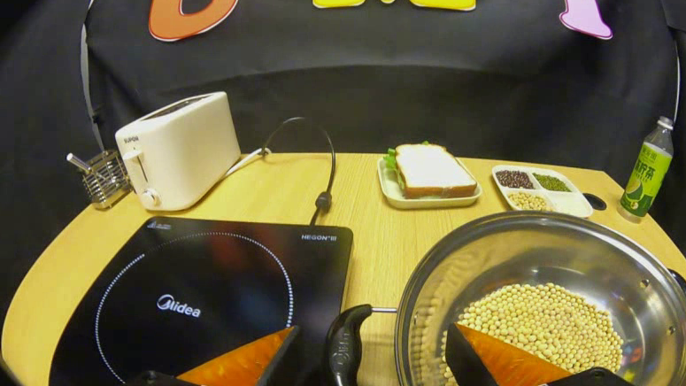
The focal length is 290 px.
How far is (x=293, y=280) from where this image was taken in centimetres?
21.2

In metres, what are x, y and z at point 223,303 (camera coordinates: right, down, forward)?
(-0.096, 0.093, 0.190)

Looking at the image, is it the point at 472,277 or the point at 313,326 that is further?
the point at 472,277

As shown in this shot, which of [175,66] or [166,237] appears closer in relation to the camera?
[166,237]

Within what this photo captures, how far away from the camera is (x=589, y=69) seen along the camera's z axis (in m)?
0.415

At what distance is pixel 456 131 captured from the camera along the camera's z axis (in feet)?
1.886

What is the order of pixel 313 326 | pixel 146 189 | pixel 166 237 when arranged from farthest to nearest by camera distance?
pixel 146 189 → pixel 166 237 → pixel 313 326

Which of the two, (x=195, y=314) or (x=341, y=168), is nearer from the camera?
(x=195, y=314)

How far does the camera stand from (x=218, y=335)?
0.163 metres

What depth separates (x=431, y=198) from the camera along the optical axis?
357 millimetres

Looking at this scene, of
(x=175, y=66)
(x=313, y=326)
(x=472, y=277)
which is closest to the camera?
(x=313, y=326)

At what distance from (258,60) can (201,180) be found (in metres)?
0.325

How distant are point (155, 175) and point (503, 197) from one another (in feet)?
1.694

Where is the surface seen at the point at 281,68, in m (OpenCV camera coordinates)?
(-0.140, -0.303, 0.546)

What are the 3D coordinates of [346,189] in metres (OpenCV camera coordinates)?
(0.005, -0.005, 0.422)

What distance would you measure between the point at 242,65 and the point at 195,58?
5.34 inches

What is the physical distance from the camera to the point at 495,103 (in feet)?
1.717

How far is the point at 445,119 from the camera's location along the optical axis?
56.4 cm

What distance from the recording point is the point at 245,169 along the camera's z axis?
0.520 metres

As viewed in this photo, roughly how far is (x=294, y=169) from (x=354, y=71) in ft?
0.856

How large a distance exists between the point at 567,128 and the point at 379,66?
470mm

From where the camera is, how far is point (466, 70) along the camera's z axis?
0.501 meters

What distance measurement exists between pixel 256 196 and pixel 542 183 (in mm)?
457
